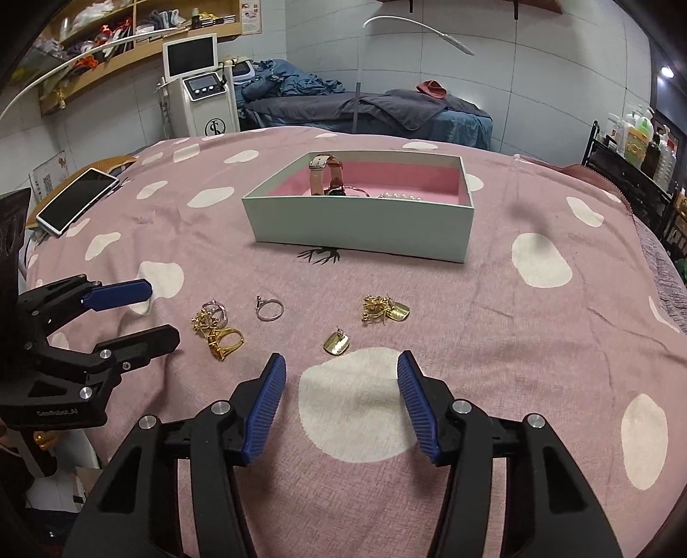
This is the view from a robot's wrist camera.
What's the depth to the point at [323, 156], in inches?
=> 10.2
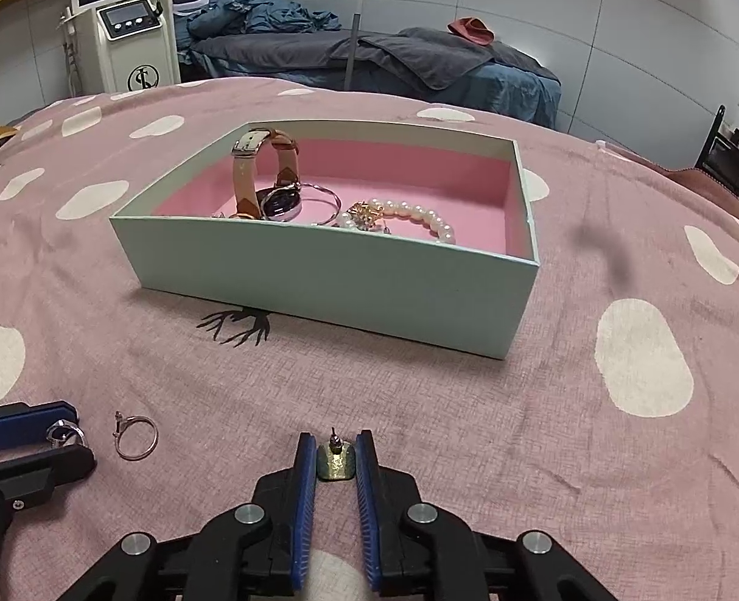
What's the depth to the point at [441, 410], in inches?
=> 5.1
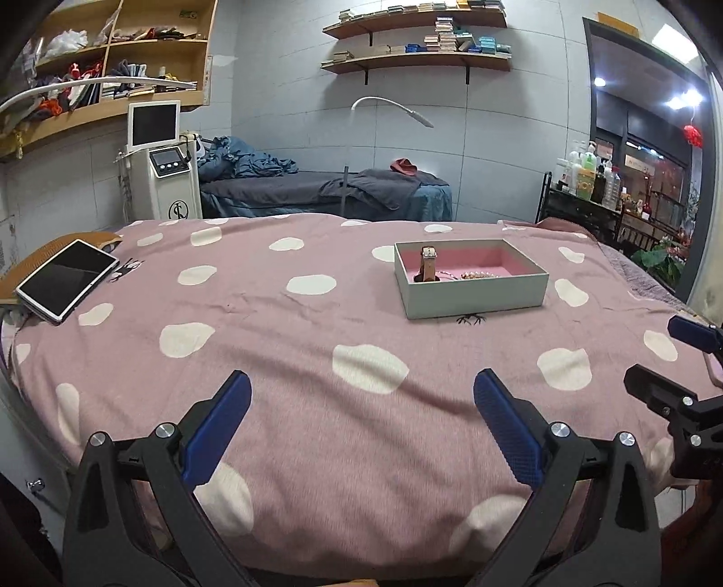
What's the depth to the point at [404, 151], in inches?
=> 61.9
